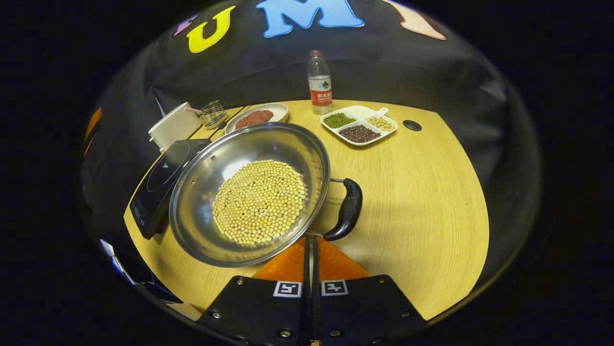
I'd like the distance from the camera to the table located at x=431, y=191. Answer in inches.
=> 8.0 inches
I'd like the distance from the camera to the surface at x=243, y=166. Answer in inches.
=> 11.0 inches
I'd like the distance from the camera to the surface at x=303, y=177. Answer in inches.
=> 9.3 inches
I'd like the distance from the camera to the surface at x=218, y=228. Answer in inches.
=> 8.1 inches
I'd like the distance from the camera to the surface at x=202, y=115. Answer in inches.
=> 18.1 inches
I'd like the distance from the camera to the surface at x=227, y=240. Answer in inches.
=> 7.5 inches
